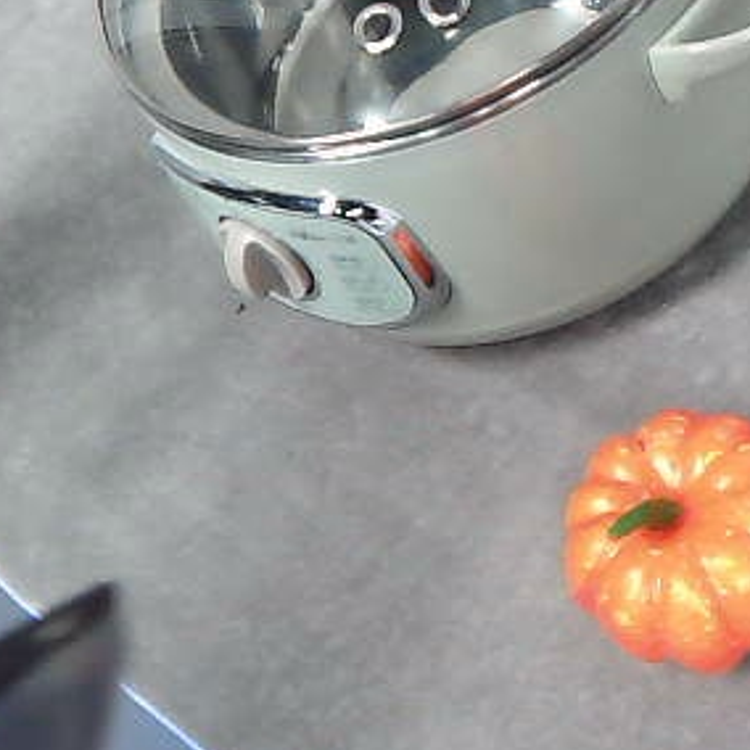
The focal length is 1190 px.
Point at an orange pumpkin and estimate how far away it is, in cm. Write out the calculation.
Location: (693, 513)
Endpoints: (694, 413), (694, 669)
Apparent span = 669 - 413 = 256 px
Real span ≈ 8.0 cm
Depth = focal length * real span / apparent span = 1190 * 8.0 / 256 = 37.2 cm
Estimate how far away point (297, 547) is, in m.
0.46
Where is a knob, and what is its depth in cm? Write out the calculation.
Location: (265, 268)
Endpoints: (220, 239), (306, 297)
Apparent span = sqrt((306 - 220)^2 + (297 - 239)^2) = 104 px
Real span ≈ 3.6 cm
Depth = focal length * real span / apparent span = 1190 * 3.6 / 104 = 41.2 cm
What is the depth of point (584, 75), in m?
0.36
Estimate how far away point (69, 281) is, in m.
0.58
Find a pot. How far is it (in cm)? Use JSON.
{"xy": [458, 17], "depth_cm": 53.9}
